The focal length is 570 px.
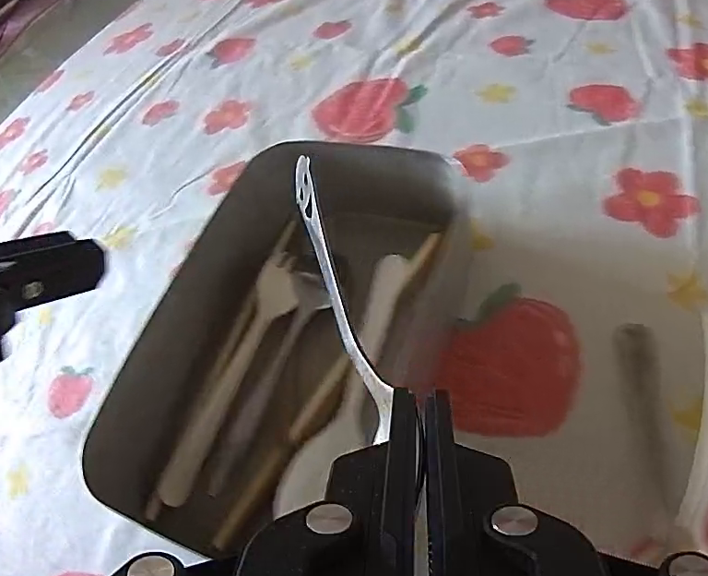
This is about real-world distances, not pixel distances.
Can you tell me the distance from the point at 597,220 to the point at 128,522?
0.296 metres

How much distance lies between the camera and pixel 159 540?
23.9cm

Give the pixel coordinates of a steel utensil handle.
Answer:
[357, 353]

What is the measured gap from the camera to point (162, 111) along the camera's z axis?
46.8 cm

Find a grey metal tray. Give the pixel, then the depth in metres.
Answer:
(200, 314), 0.280 metres

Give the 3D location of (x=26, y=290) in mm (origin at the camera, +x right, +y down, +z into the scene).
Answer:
(-103, 2, 157)

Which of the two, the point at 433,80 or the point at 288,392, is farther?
the point at 433,80

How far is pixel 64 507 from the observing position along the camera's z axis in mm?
258

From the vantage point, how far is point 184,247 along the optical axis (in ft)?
1.155

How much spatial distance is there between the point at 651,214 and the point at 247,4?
19.56 inches

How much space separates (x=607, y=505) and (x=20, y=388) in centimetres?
33.5

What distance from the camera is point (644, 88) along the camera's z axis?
0.359 meters

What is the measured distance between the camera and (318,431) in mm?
254

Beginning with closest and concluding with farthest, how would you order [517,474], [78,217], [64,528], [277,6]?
[517,474], [64,528], [78,217], [277,6]

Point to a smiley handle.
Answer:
(329, 273)

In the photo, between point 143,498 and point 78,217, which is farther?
point 78,217

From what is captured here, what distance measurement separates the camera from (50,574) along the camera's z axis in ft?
0.774

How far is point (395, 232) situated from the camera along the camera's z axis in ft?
1.040

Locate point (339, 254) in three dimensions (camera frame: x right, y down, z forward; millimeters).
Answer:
(-8, -19, 317)

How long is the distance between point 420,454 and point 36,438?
278 mm
